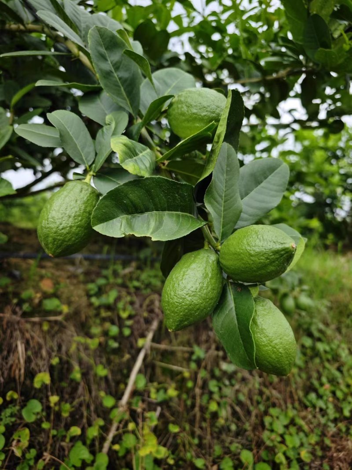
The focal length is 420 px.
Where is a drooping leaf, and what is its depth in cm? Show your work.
Position in the image: (147, 210)
Edge pixels: (93, 212), (194, 207)
Apparent size = √((194 - 93)² + (212 - 207)²) = 101 px
Actual size ≈ 9.8 cm
Depth = focal length · actual size / apparent size = 420 · 9.8 / 101 = 40.8 cm
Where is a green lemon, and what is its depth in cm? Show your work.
Position in the image: (191, 289)
Edge pixels: (171, 330), (211, 250)
Apparent size = √((211 - 171)² + (330 - 250)²) = 89 px
Actual size ≈ 8.5 cm
Depth = focal length · actual size / apparent size = 420 · 8.5 / 89 = 40.1 cm
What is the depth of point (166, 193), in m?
0.421
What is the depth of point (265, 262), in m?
0.384
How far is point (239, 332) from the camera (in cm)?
40.3
